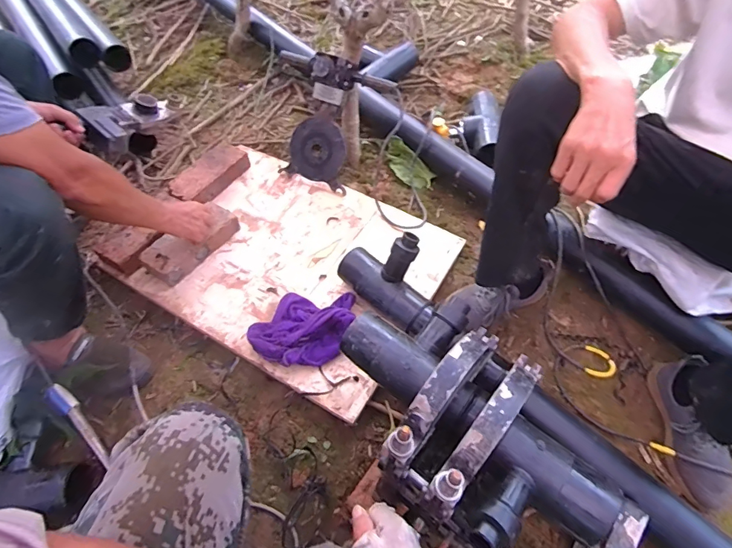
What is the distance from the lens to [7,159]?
601mm

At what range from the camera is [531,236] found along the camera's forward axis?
2.651ft

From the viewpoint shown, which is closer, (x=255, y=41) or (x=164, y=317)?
(x=164, y=317)

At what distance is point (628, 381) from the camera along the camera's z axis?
3.142ft

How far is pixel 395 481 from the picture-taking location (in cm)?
73.7

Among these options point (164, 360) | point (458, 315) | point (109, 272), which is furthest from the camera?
point (109, 272)

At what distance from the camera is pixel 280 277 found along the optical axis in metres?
1.051

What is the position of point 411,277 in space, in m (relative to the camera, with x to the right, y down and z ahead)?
(0.111, 0.010, 1.044)

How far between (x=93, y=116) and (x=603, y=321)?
4.073 feet

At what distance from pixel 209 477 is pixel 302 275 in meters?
0.633

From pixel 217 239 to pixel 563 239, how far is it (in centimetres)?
84.7

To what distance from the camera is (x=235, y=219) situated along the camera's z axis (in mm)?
1118

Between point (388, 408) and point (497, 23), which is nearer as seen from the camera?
point (388, 408)

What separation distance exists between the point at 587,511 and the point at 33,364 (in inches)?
39.81

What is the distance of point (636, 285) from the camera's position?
0.998 meters

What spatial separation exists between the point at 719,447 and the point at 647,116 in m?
0.639

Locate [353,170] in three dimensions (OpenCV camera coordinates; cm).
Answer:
(-3.6, -30.4, 125.5)

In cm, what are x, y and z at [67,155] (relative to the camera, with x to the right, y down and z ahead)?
(-45.9, -18.3, 65.9)

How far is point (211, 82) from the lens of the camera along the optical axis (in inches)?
61.37

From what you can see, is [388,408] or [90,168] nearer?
[90,168]

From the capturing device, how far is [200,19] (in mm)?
1836

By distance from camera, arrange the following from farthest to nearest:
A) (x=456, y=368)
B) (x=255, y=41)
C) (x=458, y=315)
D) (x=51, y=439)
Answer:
(x=255, y=41), (x=51, y=439), (x=458, y=315), (x=456, y=368)

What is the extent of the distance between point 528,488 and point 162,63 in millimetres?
1840
